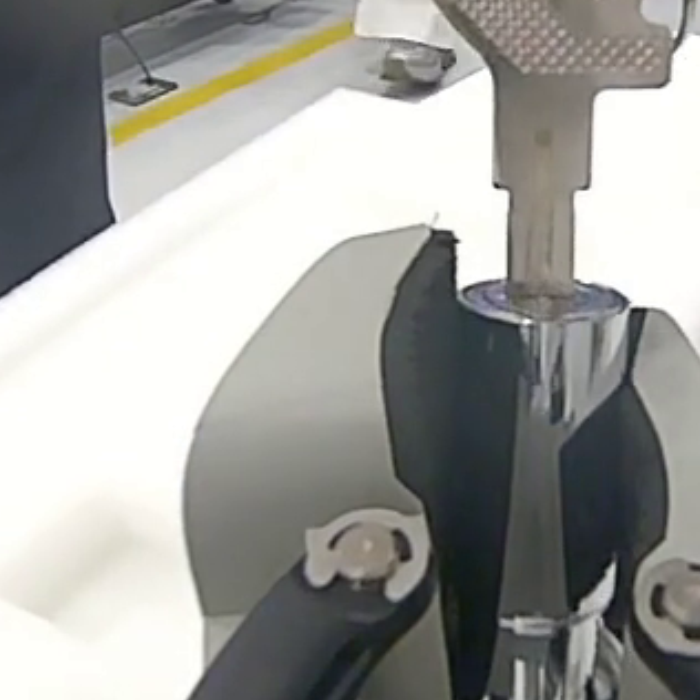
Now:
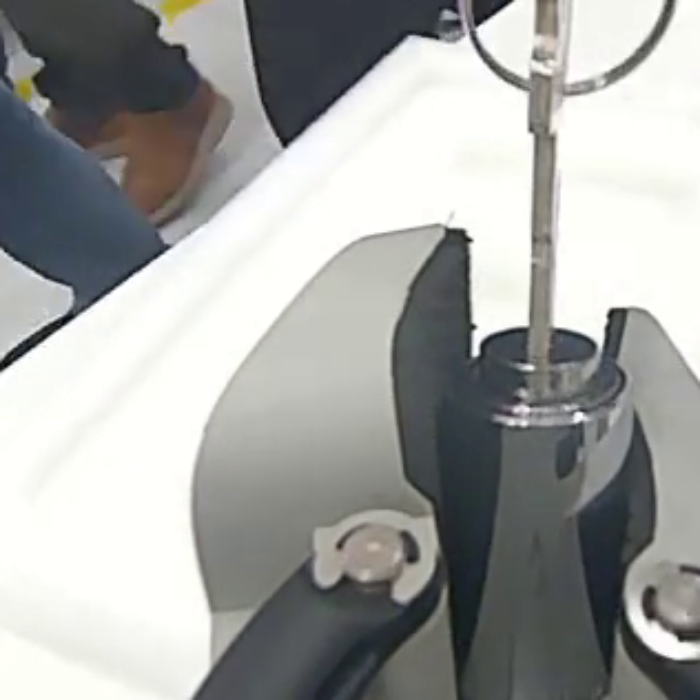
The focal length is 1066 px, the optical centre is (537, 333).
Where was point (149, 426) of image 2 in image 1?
out of view
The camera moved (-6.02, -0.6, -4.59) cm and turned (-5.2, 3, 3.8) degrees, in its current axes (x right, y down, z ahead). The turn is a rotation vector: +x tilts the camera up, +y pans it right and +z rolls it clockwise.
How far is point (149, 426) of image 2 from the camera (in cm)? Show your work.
In image 1: out of view, so can't triangulate
Estimated depth ~ 32.7 cm
